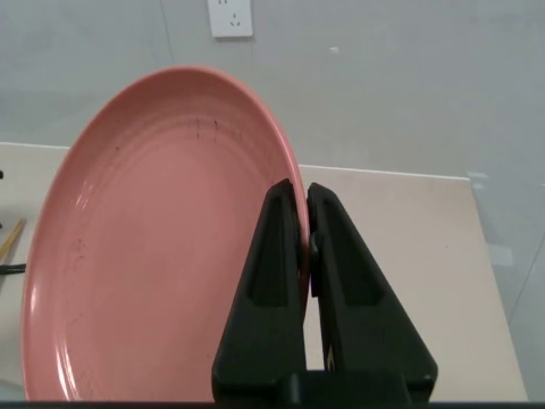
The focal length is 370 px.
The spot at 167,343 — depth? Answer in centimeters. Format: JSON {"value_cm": 15.5}
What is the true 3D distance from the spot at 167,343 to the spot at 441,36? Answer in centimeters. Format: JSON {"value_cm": 65.0}
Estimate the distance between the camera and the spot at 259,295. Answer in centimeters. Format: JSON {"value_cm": 8.0}
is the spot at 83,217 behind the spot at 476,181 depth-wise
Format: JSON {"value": false}
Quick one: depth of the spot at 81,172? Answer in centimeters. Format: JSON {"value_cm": 18.6}
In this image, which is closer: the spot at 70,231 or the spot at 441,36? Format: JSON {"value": "spot at 70,231"}
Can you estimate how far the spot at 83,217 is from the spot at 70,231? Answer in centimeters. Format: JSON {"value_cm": 1.0}
